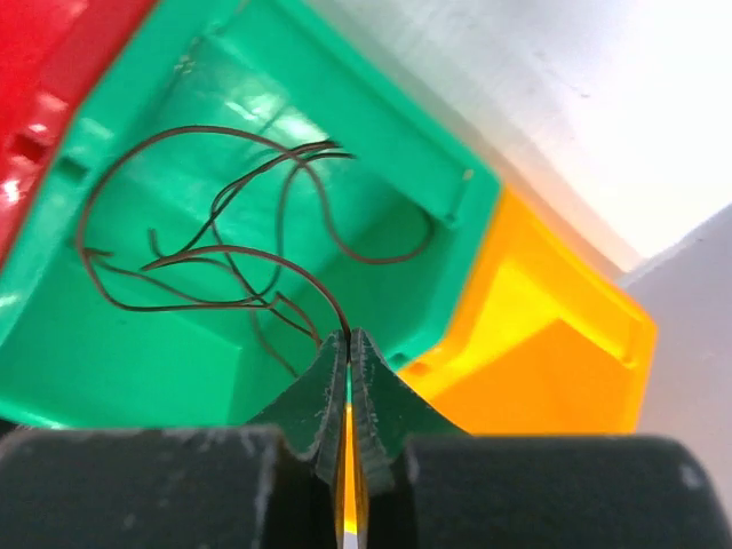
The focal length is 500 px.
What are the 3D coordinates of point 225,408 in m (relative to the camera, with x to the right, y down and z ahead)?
(-0.070, 0.067, 0.242)

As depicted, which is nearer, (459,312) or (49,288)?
(459,312)

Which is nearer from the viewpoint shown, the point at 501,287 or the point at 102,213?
the point at 102,213

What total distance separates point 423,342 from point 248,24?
0.356ft

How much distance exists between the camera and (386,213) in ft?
0.710

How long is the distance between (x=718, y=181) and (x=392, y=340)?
0.169 meters

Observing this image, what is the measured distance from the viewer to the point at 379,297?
0.620ft

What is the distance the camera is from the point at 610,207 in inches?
9.01

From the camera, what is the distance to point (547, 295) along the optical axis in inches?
7.80

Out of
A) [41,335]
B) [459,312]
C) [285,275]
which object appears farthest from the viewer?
[285,275]

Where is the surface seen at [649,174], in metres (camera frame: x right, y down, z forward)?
(0.123, -0.044, 0.218)

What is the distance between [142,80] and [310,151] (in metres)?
0.088

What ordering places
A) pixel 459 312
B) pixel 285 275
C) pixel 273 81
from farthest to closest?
pixel 285 275 > pixel 459 312 > pixel 273 81

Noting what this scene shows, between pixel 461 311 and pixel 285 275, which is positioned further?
pixel 285 275

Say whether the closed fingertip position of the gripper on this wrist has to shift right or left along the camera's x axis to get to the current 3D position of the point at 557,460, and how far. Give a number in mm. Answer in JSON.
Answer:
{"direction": "right", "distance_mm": 18}

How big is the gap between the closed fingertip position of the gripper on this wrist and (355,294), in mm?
56

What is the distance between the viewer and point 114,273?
229 mm

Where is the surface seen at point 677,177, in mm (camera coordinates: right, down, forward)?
(137, -43, 220)

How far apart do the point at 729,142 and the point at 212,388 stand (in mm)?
257

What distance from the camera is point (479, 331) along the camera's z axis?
0.274 m

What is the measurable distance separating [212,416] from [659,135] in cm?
23.4

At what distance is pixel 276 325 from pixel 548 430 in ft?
0.477

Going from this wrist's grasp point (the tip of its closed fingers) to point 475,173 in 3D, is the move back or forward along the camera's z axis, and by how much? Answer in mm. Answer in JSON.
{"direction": "forward", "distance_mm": 26}

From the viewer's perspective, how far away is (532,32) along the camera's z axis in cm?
17.7

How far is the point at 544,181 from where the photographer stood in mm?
218

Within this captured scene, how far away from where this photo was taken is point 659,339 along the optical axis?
275 mm

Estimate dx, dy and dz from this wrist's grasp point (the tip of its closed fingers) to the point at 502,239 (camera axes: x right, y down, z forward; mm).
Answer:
(55, -32, 33)
